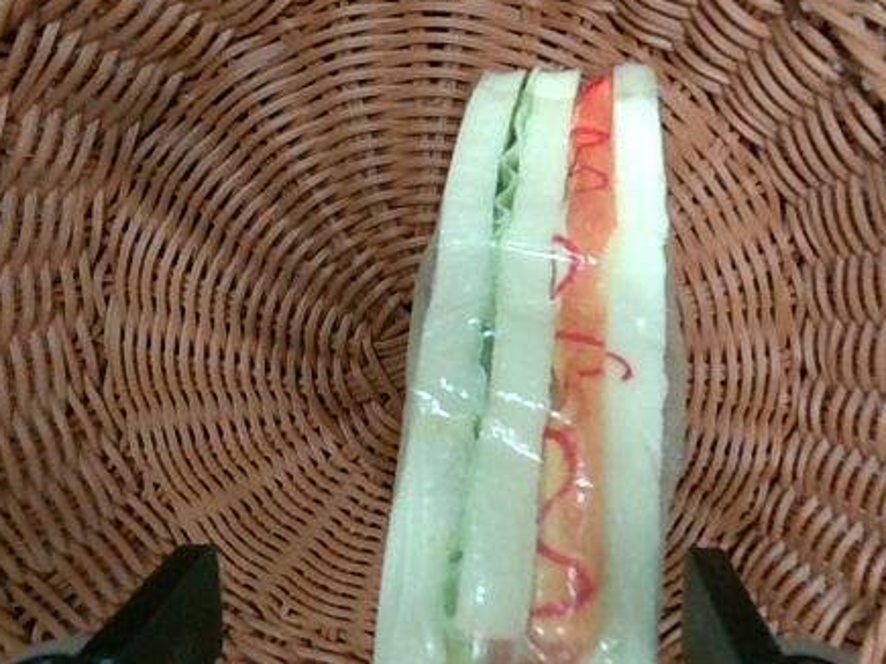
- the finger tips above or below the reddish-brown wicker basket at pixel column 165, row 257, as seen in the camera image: Below
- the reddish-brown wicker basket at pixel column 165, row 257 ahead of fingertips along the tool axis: 9 centimeters
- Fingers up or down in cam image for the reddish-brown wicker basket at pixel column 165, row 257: Up
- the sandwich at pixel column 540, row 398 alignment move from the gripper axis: Right: 2 centimeters and up: 4 centimeters
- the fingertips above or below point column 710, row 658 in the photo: Above
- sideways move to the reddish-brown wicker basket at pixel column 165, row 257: Left: 9 centimeters
